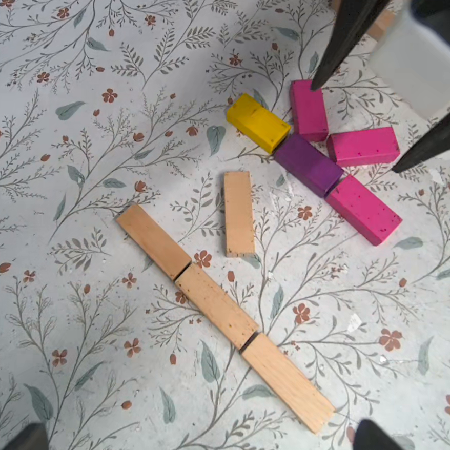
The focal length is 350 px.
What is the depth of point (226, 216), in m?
0.309
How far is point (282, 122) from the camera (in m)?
0.335
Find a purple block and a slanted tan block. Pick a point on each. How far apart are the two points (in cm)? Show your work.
Purple block: at (305, 161), depth ≈ 32.1 cm
Slanted tan block: at (240, 232), depth ≈ 30.3 cm
Offset across the image ≈ 8.9 cm
Depth offset = 32.1 - 30.3 = 1.8 cm
Distance = √(offset across the image² + depth offset²) = √(8.9² + 1.8²) = 9.1 cm
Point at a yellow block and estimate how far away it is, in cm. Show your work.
Pixel: (250, 117)
Edges: (233, 104), (281, 141)
Size in pixels = √((281 - 233)² + (141 - 104)²) = 61 px
True size ≈ 6.0 cm
Depth = focal length × true size / size in pixels = 350 × 6.0 / 61 = 34.4 cm
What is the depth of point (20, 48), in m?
0.396
